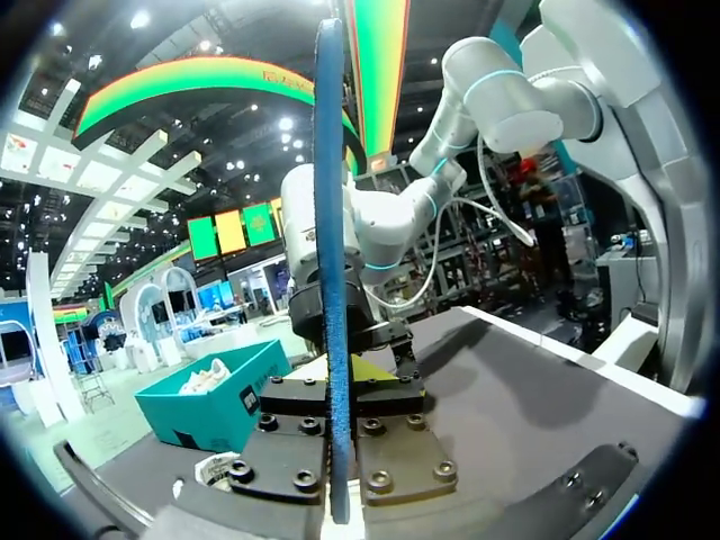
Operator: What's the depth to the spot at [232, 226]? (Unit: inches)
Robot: 277.0 inches
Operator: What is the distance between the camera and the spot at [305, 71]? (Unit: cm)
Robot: 371.6 centimeters
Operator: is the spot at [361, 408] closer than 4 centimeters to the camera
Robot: no
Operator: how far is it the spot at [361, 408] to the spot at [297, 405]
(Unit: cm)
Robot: 2.2 centimeters
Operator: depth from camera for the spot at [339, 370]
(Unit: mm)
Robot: 73 millimeters
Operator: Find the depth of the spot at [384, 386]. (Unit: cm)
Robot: 8.1 centimeters
